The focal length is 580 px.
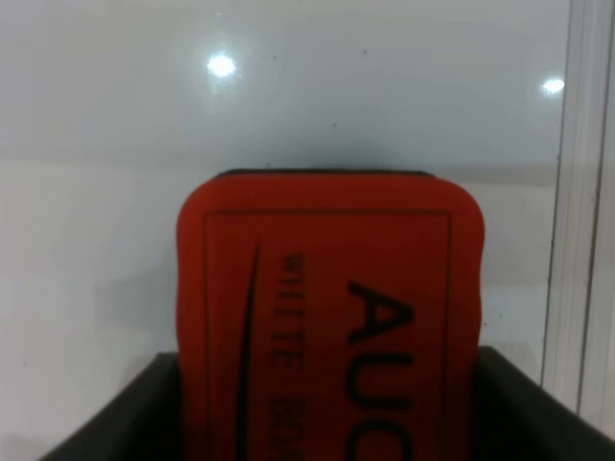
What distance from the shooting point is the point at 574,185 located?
16.4cm

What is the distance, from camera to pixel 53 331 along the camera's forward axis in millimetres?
159

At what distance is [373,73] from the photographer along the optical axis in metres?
0.154

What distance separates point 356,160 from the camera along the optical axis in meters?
0.158

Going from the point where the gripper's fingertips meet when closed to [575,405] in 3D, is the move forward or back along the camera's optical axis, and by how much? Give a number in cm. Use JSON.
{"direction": "back", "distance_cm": 2.4}

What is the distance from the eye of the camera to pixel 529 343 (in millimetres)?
170

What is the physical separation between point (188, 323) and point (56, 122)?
0.069 m

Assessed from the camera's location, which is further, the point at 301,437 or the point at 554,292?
the point at 554,292

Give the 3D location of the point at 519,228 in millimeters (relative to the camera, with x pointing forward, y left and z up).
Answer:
(164, -58, 1)

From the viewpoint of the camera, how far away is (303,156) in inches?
6.15

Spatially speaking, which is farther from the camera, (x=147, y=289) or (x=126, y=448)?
(x=147, y=289)

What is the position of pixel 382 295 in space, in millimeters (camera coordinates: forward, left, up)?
(116, -14, -13)

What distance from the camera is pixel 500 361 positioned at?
0.395 ft

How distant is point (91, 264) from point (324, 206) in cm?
7.5

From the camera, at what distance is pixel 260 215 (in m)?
0.114

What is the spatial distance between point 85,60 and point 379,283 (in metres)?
0.093

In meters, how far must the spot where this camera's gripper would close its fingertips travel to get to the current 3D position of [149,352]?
0.063

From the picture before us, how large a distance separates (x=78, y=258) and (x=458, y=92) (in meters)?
0.110

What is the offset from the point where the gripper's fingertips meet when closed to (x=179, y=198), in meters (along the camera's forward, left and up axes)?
(0.035, 0.037, 0.039)

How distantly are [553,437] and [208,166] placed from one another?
10.2 cm

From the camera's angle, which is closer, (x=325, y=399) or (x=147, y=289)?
(x=325, y=399)

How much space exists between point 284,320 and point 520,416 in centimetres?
4.6

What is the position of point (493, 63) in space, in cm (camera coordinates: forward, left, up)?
(15.7, -4.9, 4.5)

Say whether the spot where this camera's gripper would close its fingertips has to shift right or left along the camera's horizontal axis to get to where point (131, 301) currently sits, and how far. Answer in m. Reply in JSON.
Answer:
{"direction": "left", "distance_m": 0.051}

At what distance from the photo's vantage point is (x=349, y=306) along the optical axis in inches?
4.55
